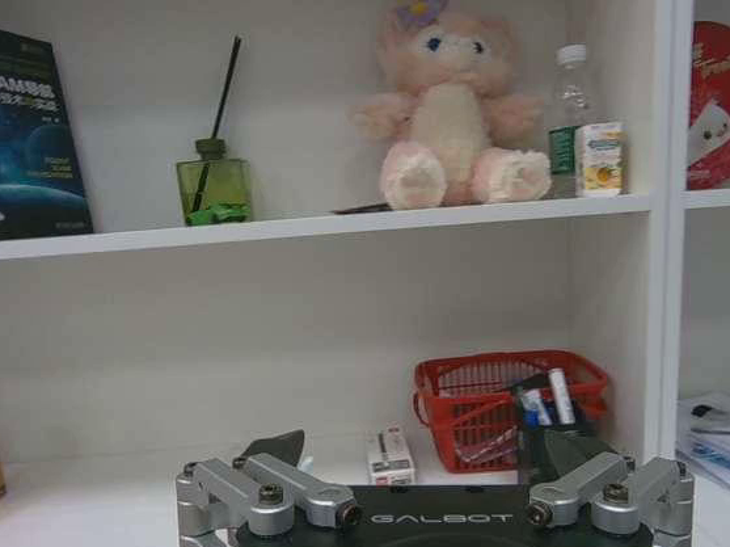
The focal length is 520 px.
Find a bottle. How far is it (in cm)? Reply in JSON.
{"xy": [573, 108], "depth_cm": 60.8}
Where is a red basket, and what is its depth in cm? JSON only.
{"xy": [468, 405], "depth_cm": 64.1}
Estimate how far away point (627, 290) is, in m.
0.612
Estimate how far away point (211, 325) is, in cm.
78.5
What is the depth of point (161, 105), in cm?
71.7
